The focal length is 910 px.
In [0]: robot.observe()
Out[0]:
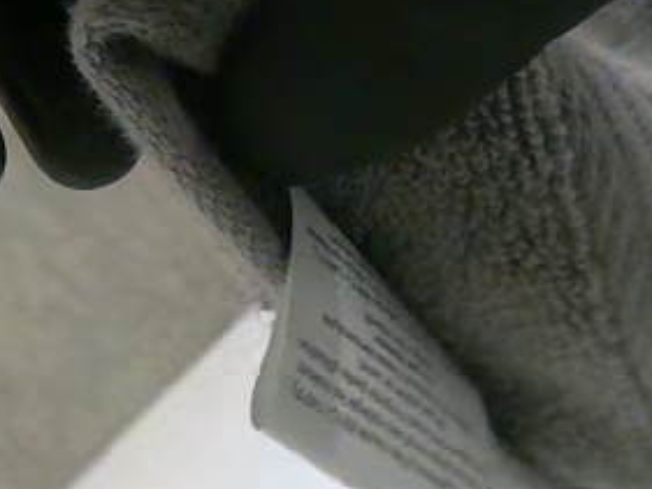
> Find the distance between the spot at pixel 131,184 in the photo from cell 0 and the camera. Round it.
75 cm.
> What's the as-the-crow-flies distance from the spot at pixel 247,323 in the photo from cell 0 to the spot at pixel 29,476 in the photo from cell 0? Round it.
22 cm.
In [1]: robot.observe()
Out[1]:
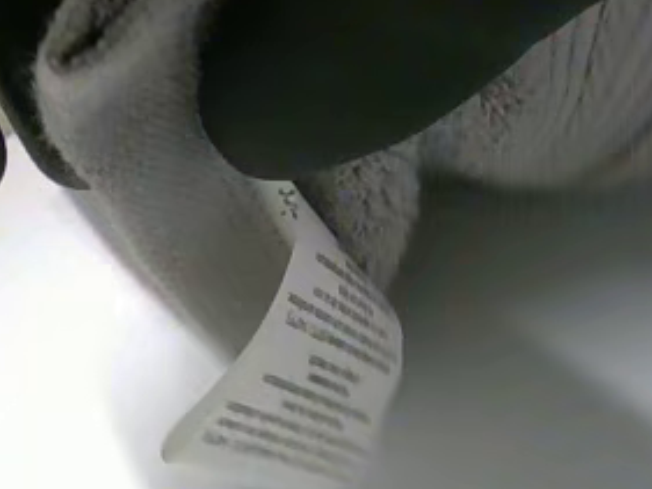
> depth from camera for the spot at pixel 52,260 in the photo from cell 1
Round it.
40 cm.
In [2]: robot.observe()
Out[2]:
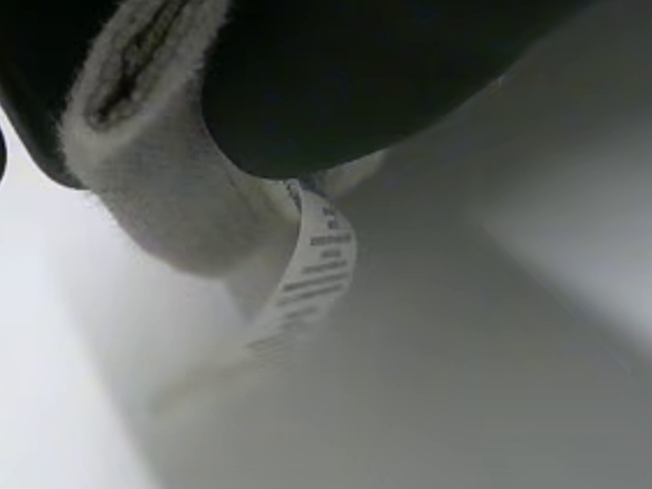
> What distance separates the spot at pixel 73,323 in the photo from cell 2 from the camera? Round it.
29 cm.
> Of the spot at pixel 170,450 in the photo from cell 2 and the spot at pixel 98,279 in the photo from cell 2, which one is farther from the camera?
The spot at pixel 98,279 in the photo from cell 2.
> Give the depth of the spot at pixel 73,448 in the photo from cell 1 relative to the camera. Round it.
29 cm.
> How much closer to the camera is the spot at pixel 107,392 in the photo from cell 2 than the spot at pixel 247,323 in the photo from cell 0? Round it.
52 cm.
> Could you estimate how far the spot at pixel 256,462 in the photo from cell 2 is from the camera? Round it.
22 cm.
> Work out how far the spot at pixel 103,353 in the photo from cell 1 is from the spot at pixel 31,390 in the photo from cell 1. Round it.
3 cm.
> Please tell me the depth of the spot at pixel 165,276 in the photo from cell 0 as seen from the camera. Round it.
77 cm.
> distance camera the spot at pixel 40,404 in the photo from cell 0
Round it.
72 cm.
